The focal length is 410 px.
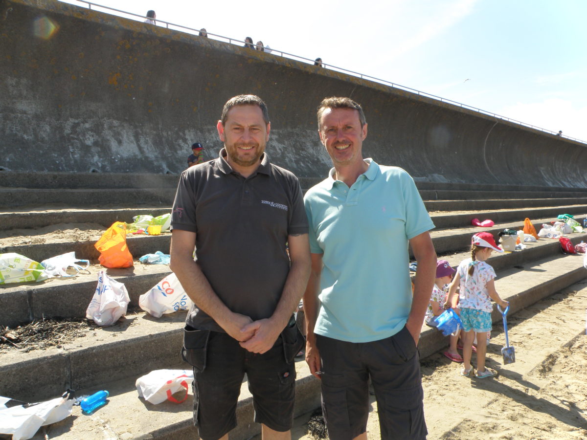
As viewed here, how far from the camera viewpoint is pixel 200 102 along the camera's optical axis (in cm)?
901

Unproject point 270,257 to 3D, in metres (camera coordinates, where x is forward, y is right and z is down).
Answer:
(1.75, -0.10, 0.16)

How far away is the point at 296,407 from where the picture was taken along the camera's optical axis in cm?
284

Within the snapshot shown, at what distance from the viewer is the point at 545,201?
48.4ft

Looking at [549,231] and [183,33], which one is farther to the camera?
[549,231]

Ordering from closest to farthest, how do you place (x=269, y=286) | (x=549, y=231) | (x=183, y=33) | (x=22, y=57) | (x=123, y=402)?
(x=269, y=286), (x=123, y=402), (x=22, y=57), (x=183, y=33), (x=549, y=231)

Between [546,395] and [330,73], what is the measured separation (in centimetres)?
946

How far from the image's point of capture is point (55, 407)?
6.89ft

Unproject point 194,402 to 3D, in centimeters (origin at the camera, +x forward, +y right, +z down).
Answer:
(180, -44, 81)

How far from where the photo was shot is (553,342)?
4512 mm

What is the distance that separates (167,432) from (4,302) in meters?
1.51

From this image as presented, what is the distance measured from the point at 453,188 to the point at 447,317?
9.71m

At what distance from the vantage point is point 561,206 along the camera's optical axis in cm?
1535

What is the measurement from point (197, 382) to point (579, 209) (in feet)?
58.7

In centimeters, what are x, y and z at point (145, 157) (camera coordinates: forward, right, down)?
(778, -284, -119)

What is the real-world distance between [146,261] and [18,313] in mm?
1257

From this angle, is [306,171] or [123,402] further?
[306,171]

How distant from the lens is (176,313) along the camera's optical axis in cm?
323

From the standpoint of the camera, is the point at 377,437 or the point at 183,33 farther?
the point at 183,33

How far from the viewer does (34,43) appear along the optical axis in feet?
21.6

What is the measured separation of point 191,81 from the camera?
28.6 feet

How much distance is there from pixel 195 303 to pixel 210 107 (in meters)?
8.11

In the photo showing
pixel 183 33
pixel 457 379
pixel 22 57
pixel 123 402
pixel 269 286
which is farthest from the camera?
pixel 183 33
